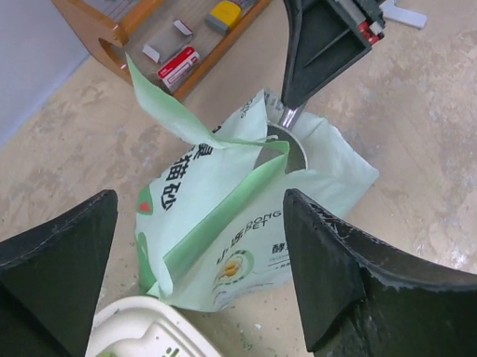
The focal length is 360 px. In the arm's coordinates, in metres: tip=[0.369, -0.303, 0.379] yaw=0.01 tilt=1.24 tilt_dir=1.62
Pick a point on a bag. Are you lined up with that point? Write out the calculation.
Bag: at (211, 236)
Spot straight below the gripper: (221, 227)
Offset right in the picture ~ -0.006 m
Offset up in the picture ~ -0.005 m
Picture right, in the arm's axes = (cos(yaw), sin(yaw)) = (cos(0.01), sin(0.01)) = (1.000, 0.010)
Picture up, in the arm's axes = (-sin(yaw), cos(yaw)) = (-0.010, 1.000)
Move = offset right * picture right + offset up * picture up = -0.006 * (1.000, 0.010) + (-0.005) * (-0.010, 1.000) = (-0.006, -0.005) m
Goal = tip + move = (0.369, -0.303) + (-0.006, -0.005) = (0.363, -0.308) m
Distance to move = sqrt((-0.006)**2 + (-0.005)**2) = 0.008 m
Lined up (within 0.02 m)? 0.008 < 0.02, so yes
